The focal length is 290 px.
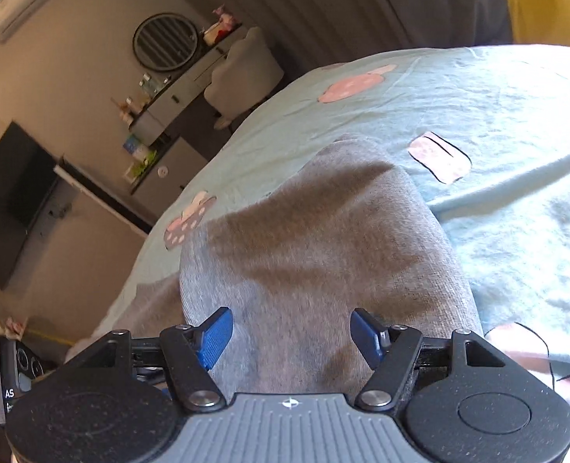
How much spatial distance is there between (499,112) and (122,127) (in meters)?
1.849

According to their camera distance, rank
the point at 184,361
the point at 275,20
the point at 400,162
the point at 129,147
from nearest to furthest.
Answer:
the point at 184,361 → the point at 400,162 → the point at 275,20 → the point at 129,147

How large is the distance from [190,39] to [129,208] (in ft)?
3.893

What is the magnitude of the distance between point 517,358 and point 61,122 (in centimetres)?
205.4

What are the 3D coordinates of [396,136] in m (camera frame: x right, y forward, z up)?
(0.118, 0.282, 0.103)

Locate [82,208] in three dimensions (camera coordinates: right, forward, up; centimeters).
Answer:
(-131.9, 154.4, 17.0)

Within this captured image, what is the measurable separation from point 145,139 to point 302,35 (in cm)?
102.0

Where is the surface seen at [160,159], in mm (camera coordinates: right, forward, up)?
(-643, 1364, 379)

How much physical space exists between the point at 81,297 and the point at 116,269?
0.357 m

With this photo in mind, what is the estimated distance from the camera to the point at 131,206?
155.0 centimetres

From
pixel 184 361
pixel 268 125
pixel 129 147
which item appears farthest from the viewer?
pixel 129 147

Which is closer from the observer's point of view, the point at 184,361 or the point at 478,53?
the point at 184,361

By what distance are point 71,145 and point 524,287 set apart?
1.989 meters

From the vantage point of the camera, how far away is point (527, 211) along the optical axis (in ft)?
0.462

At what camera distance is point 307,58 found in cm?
138.7

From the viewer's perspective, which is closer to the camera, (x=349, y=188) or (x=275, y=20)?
(x=349, y=188)

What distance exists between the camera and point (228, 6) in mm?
1302

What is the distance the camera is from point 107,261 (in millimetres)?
1704

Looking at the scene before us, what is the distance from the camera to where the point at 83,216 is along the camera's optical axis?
5.116 feet

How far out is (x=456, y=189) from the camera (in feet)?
0.641

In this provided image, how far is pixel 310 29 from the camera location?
3.852 feet

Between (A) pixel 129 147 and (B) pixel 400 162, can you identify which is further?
(A) pixel 129 147

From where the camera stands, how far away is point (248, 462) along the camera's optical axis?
0.038 meters
